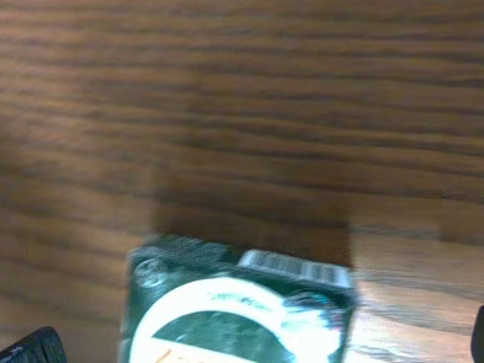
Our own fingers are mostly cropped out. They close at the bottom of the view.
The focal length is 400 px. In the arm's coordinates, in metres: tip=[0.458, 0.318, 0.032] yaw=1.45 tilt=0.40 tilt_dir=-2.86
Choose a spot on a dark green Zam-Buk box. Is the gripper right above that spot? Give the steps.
Dark green Zam-Buk box: pixel (238, 315)
Spot straight below the gripper: (262, 341)
Offset right in the image ≈ -0.007 m
Offset up in the image ≈ 0.006 m
Image right, in the arm's axes = (cos(yaw), sin(yaw)) = (cos(1.45), sin(1.45)) = (0.121, 0.993)
Image up, in the arm's axes = (-sin(yaw), cos(yaw)) = (-0.993, 0.121)
Move = offset right * image right + offset up * image up = -0.007 * (0.121, 0.993) + 0.006 * (-0.993, 0.121) = (-0.007, -0.006) m
Target = tip + move = (0.458, 0.318) + (-0.007, -0.006) = (0.451, 0.312) m
Distance to move = sqrt((-0.007)^2 + (-0.006)^2) = 0.009 m
Lined up (within 0.02 m)? 0.009 < 0.02, so yes
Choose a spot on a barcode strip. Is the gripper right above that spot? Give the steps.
Barcode strip: pixel (276, 263)
Spot straight below the gripper: (262, 341)
Offset right in the image ≈ 0.002 m
Offset up in the image ≈ 0.017 m
Image right, in the arm's axes = (cos(yaw), sin(yaw)) = (cos(1.45), sin(1.45)) = (0.121, 0.993)
Image up, in the arm's axes = (-sin(yaw), cos(yaw)) = (-0.993, 0.121)
Move = offset right * image right + offset up * image up = 0.002 * (0.121, 0.993) + 0.017 * (-0.993, 0.121) = (-0.017, 0.004) m
Target = tip + move = (0.458, 0.318) + (-0.017, 0.004) = (0.441, 0.322) m
Distance to move = sqrt((-0.017)^2 + 0.004^2) = 0.017 m
Lined up (within 0.02 m)? 0.017 < 0.02, so yes
